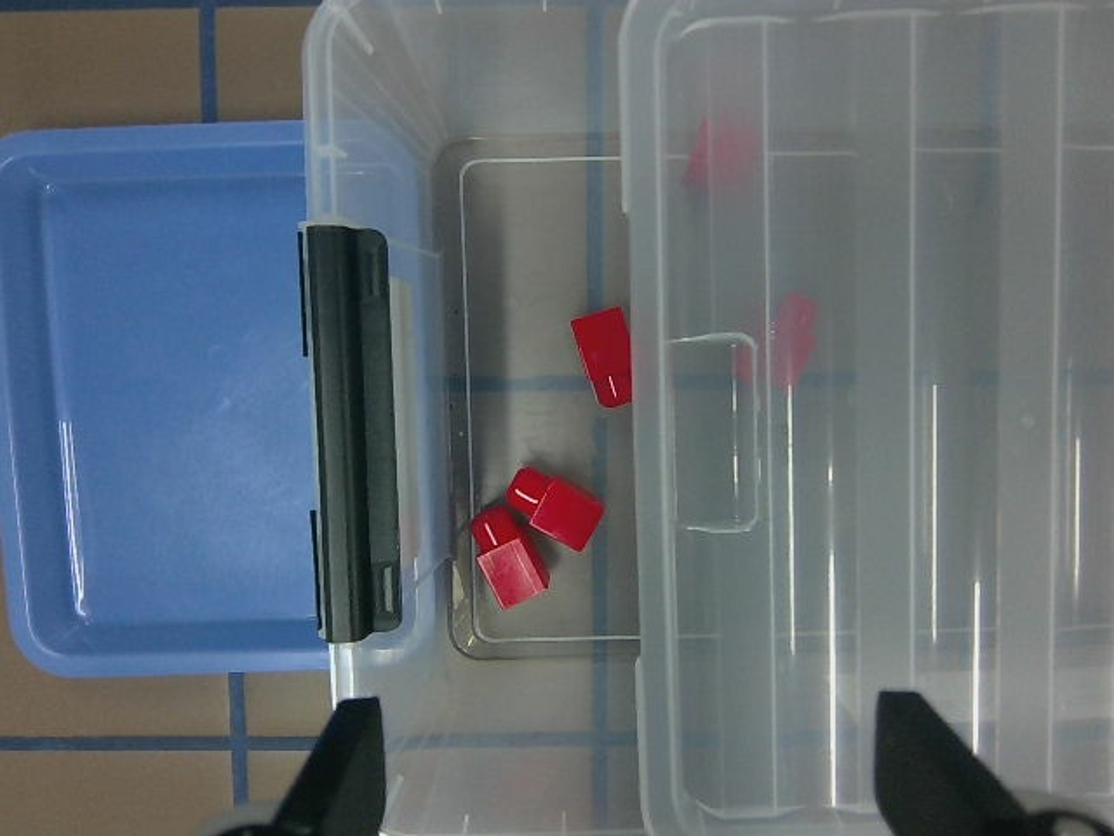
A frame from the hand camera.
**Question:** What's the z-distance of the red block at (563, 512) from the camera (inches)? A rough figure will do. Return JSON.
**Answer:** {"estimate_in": 19}

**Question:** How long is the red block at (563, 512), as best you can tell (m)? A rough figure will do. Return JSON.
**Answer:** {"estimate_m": 0.06}

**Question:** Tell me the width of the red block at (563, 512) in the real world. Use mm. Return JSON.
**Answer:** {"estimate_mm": 33}

